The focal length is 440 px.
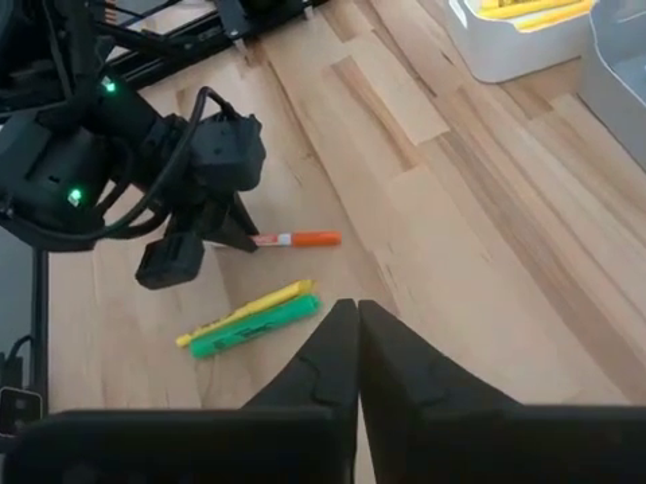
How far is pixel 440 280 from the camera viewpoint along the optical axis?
0.374 m

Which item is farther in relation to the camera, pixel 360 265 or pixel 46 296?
pixel 46 296

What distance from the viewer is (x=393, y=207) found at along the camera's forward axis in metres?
0.422

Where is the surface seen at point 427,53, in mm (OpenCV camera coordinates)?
(124, -224, 520)

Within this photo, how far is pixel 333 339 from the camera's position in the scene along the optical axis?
8.1 centimetres

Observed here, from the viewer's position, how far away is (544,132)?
424 mm

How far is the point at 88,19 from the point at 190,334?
0.257 m

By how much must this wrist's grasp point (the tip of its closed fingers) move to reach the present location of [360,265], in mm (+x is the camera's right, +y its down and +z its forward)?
(25, 2, 290)

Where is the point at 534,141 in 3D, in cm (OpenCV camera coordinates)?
(20.4, -9.6, 42.1)

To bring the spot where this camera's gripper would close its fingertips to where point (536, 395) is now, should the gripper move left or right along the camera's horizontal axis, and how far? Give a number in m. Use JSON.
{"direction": "right", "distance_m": 0.144}

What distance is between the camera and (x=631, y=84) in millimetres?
423

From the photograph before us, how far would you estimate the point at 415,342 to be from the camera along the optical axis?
81 mm

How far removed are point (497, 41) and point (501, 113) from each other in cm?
6.9

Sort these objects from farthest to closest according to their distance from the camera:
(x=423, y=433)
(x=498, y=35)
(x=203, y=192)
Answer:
(x=498, y=35)
(x=203, y=192)
(x=423, y=433)

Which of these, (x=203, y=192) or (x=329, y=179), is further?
(x=329, y=179)

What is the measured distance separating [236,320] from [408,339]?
324 millimetres

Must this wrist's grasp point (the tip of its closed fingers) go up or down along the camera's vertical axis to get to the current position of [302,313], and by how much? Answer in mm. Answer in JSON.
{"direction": "down", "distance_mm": 43}

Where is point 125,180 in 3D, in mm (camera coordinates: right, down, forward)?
(-149, -46, 327)

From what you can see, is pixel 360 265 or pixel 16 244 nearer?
pixel 360 265

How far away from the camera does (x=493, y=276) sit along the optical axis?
36.5 centimetres

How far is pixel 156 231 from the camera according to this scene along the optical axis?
47.7 cm

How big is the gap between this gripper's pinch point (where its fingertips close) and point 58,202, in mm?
238

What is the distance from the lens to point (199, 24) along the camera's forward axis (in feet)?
2.088

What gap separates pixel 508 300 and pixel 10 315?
507mm

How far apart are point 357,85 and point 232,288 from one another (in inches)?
11.11

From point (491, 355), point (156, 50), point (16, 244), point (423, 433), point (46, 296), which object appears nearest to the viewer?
point (423, 433)

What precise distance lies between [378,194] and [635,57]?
287 mm
